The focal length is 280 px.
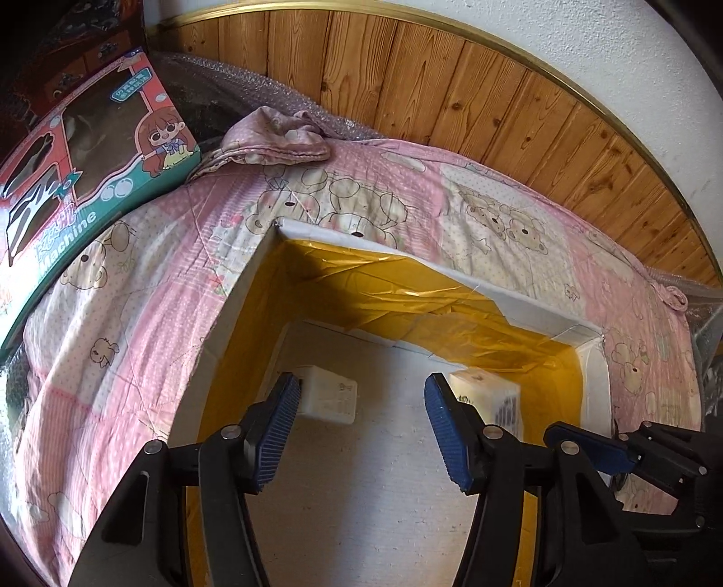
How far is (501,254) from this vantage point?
1.049 ft

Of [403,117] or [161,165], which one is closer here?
[161,165]

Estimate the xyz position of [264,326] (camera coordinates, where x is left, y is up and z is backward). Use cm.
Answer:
(6.1, -1.3, -16.7)

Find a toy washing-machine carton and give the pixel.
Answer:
(76, 180)

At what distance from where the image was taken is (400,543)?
6.33 inches

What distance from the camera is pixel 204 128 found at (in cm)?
31.3

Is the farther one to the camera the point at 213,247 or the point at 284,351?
the point at 213,247

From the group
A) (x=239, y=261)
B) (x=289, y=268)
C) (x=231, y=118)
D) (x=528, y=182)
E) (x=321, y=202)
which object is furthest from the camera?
(x=528, y=182)

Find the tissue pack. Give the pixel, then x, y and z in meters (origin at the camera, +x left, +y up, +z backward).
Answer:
(492, 398), at (-0.114, -0.079, -0.211)

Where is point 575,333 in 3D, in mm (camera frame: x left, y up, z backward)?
(-144, -18, -146)

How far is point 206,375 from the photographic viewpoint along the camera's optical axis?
0.109 metres

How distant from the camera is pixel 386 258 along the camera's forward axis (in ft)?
0.445

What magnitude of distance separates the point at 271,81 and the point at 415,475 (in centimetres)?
52.5

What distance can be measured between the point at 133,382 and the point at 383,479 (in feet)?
0.766

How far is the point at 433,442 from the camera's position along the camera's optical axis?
20.5 cm

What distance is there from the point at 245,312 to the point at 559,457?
0.145 m

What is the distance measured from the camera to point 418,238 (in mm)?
303

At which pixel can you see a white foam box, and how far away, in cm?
(533, 311), 14.2 cm

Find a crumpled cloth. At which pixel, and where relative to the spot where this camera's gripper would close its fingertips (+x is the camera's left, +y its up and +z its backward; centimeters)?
(275,145), offset (10.0, 22.4, -14.5)

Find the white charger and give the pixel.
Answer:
(327, 399)

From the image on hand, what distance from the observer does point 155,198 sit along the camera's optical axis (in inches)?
8.91

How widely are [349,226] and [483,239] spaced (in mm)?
173
